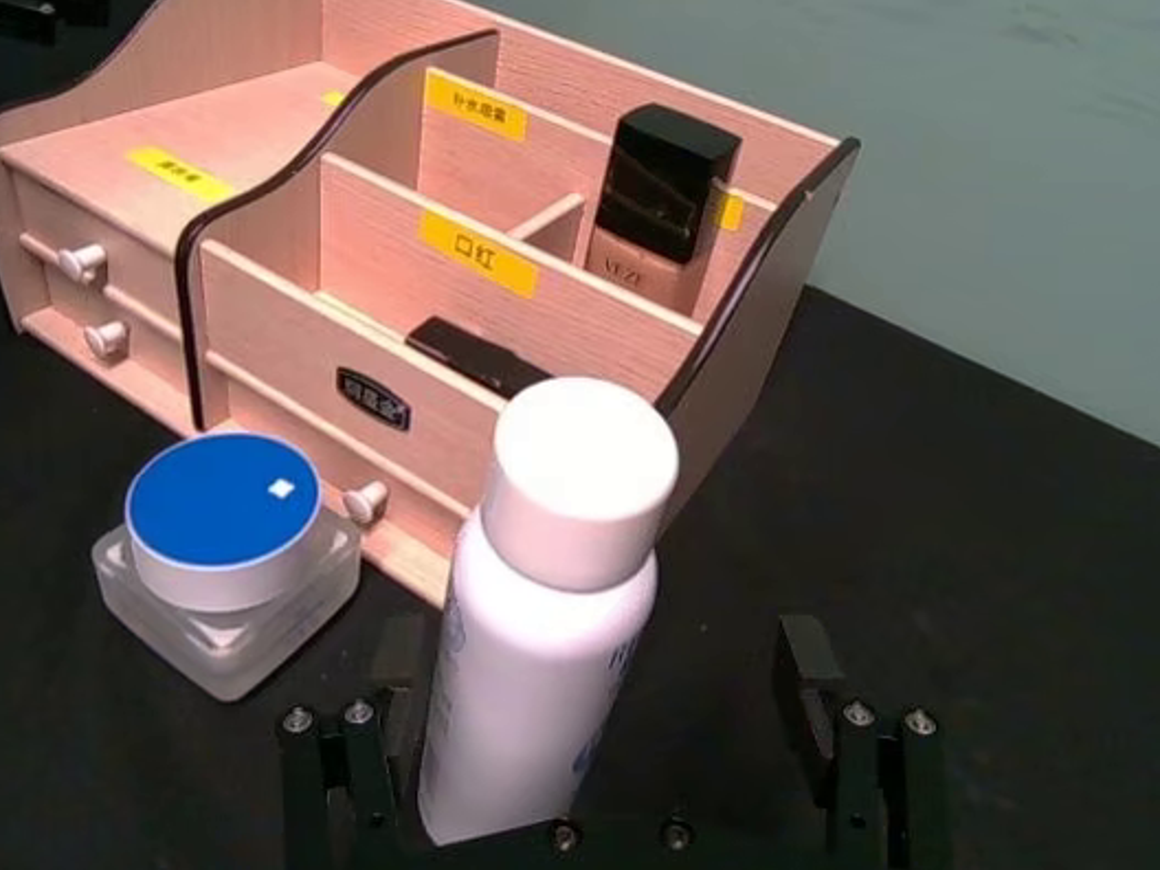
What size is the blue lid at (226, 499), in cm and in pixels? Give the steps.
Actual span ≈ 5.2 cm
Edge pixels: (128, 499), (317, 499)
Apparent span = 317 - 128 = 189 px
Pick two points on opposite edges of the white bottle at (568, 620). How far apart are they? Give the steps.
Actual span ≈ 3.9 cm
Edge pixels: (448, 598), (638, 634)
Apparent span = √((638 - 448)² + (634 - 598)²) = 193 px
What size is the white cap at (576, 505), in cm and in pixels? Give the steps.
Actual span ≈ 4.0 cm
Edge pixels: (562, 586), (599, 381)
Apparent span = √((599 - 562)² + (586 - 381)²) = 208 px
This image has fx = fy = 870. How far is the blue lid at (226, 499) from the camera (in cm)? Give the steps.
Distance = focal length × actual span / apparent span = 870 × 5.2 / 189 = 23.9 cm
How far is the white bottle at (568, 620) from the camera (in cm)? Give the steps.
Distance = focal length × actual span / apparent span = 870 × 3.9 / 193 = 17.6 cm
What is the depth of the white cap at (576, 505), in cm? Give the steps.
Distance = focal length × actual span / apparent span = 870 × 4.0 / 208 = 16.7 cm
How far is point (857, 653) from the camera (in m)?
0.31
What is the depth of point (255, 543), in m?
0.24
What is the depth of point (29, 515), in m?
0.29
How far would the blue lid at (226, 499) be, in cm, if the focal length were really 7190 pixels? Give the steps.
Distance = focal length × actual span / apparent span = 7190 × 5.2 / 189 = 197.8 cm
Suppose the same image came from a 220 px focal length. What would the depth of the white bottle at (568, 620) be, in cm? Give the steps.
Distance = focal length × actual span / apparent span = 220 × 3.9 / 193 = 4.4 cm
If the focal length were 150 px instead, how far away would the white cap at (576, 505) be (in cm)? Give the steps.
Distance = focal length × actual span / apparent span = 150 × 4.0 / 208 = 2.9 cm
